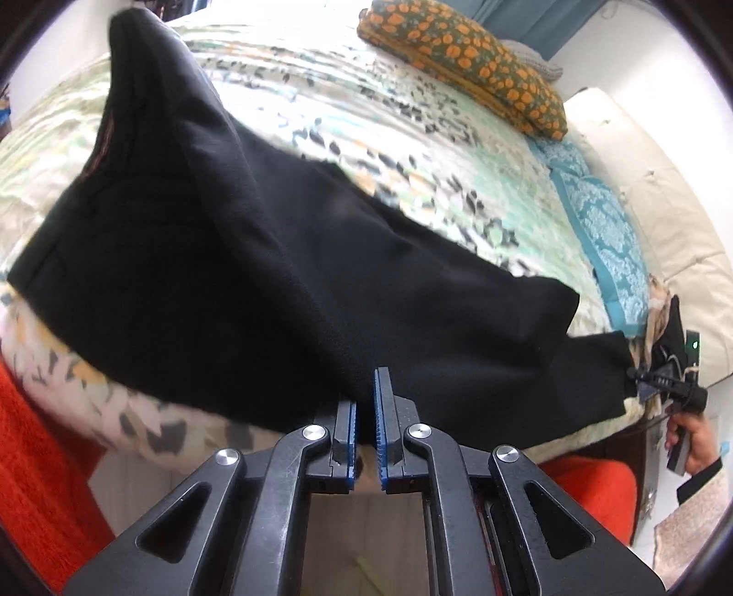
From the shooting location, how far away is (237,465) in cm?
6.2

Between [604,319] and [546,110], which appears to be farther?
[546,110]

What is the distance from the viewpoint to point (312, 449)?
0.071m

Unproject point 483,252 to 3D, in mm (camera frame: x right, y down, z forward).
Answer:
(169, -72, 367)

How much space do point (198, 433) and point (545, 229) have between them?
2.353 ft

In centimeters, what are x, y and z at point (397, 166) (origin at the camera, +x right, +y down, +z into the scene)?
(5.1, -19.7, 37.1)

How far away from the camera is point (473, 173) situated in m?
0.495

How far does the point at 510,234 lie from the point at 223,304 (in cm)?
47.2

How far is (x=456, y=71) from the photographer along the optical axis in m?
0.739

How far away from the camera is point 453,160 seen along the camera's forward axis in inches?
18.83

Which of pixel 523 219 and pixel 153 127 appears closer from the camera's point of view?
pixel 153 127

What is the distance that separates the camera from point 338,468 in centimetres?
6.7

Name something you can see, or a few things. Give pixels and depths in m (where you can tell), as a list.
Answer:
- black pants (283, 275)
- bed (412, 151): 0.413 m

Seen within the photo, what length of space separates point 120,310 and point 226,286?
61 mm

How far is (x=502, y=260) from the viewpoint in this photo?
1.269ft

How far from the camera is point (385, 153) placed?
37.5 centimetres

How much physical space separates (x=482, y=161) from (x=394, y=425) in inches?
26.01

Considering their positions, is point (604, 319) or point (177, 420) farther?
point (604, 319)
